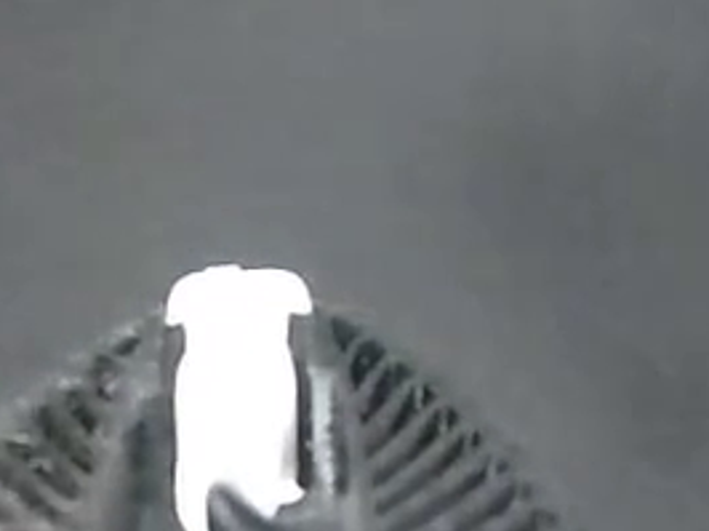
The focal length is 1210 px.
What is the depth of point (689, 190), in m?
0.235
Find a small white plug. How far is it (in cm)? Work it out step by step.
Pixel: (233, 420)
Edge pixels: (174, 405), (299, 405)
Span in the image = 299 − 174 = 125 px
Actual span ≈ 1.2 cm
Depth = focal length × actual span / span in the image = 1210 × 1.2 / 125 = 11.6 cm
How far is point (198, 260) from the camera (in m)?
0.218
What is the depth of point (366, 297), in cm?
22.4
